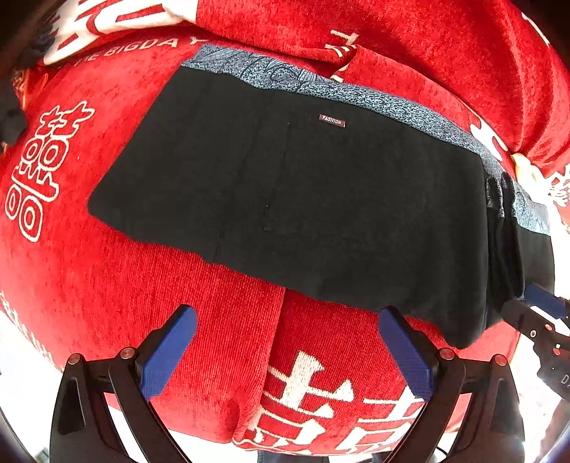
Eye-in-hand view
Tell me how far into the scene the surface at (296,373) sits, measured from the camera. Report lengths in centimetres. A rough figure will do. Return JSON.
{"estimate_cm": 15}
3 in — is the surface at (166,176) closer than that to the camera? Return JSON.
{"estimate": false}
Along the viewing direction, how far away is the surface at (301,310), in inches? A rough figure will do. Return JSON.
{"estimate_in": 6}
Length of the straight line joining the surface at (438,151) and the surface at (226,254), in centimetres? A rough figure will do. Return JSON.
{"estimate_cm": 20}
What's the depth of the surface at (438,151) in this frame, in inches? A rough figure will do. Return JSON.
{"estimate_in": 6}
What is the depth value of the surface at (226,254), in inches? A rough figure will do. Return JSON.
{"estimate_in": 5}
